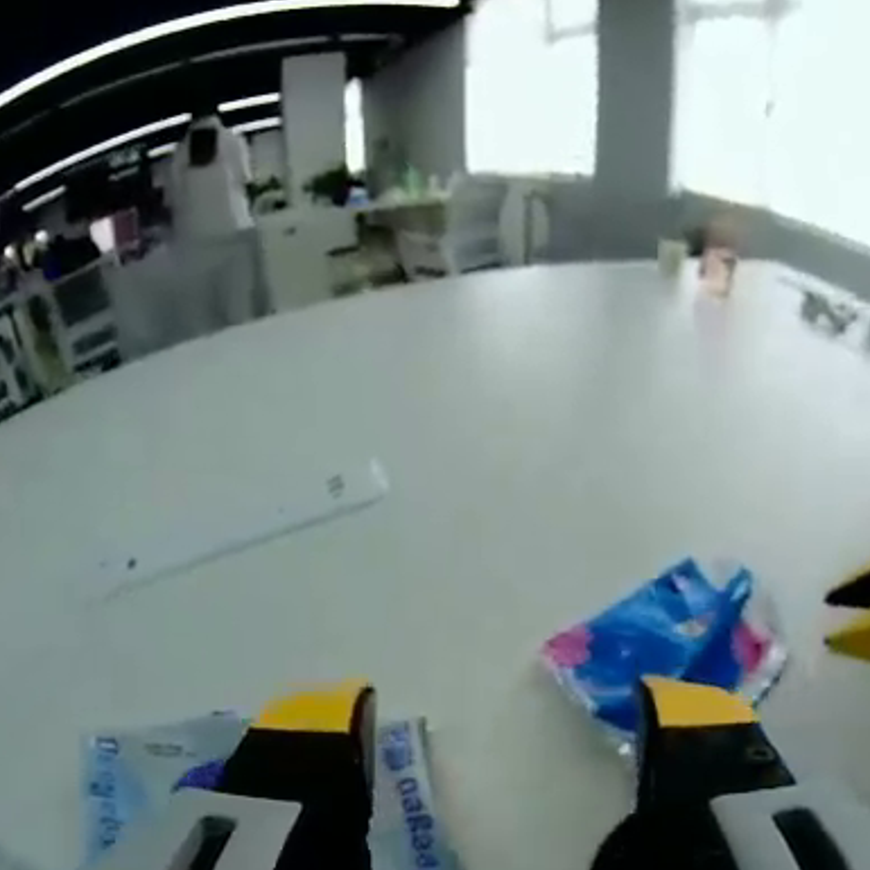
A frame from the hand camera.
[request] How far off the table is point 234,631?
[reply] 0.0 inches.
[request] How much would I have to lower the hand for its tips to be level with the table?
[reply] 5.2 inches.
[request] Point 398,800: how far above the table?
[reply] 0.7 inches.
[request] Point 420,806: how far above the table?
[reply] 0.8 inches.
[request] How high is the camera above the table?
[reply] 9.9 inches.
